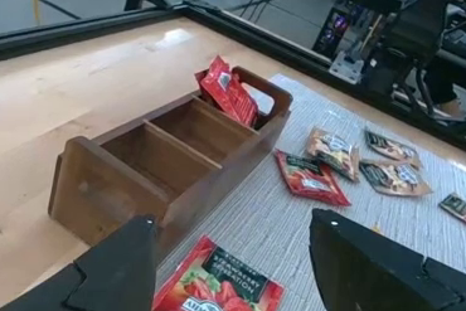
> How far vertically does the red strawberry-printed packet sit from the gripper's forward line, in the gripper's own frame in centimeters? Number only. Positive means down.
+11.4
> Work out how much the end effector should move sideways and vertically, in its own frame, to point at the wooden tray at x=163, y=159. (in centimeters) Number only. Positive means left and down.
+3.2, +5.4
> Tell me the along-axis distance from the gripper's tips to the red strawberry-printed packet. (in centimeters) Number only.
10.8
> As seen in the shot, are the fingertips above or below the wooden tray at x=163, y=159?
below
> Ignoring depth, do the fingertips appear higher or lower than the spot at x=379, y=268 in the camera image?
higher
